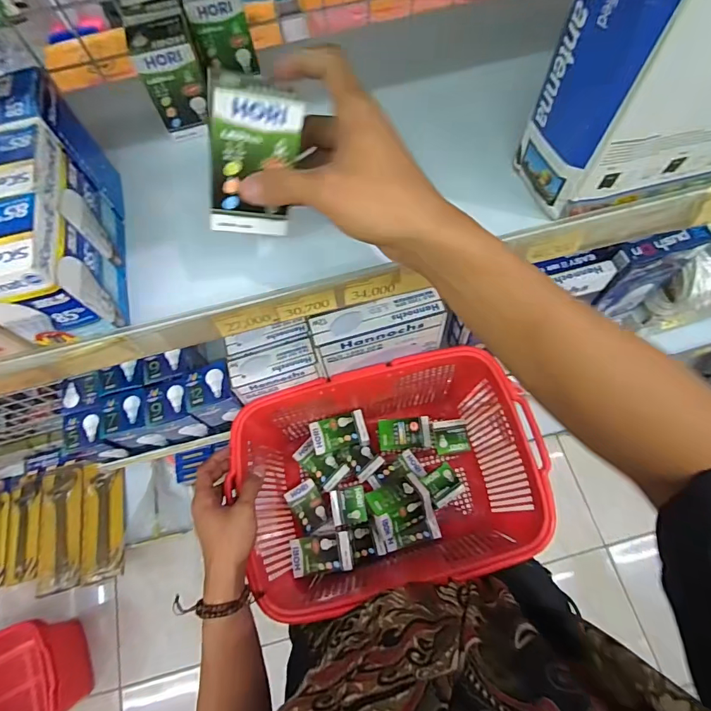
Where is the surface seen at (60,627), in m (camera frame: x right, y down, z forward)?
(-0.916, 0.845, 1.323)

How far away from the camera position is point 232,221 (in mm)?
294

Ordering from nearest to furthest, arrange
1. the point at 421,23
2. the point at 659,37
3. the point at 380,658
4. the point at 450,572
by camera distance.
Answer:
the point at 659,37, the point at 380,658, the point at 421,23, the point at 450,572

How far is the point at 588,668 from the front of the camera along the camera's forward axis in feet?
1.13

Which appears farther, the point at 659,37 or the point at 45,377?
the point at 45,377

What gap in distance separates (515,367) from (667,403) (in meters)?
0.10

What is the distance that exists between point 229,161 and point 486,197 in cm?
29.3

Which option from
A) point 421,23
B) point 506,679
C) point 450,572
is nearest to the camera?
point 506,679

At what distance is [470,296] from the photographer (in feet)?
0.90

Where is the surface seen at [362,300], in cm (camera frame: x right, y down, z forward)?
(0.6, -4.8, 37.2)

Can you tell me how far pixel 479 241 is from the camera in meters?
0.26

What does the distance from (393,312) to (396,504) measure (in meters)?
0.30

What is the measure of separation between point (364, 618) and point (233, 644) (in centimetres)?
14.8

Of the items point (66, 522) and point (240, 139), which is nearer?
point (240, 139)

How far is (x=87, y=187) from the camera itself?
35.2cm

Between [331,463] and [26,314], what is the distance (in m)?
0.53

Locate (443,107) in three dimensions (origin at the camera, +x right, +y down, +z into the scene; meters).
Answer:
(0.093, -0.263, 0.453)

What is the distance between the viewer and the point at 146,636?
1495 mm

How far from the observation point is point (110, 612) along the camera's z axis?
4.983 ft

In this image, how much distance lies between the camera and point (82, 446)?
0.58 m

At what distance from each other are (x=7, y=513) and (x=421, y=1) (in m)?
1.94

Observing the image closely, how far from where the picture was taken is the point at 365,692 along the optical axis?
0.973 ft

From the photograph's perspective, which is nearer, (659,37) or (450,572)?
(659,37)
